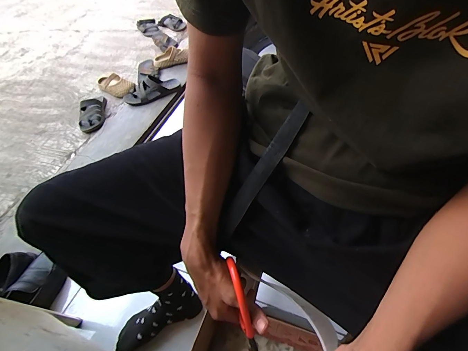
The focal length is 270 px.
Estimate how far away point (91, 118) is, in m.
1.224
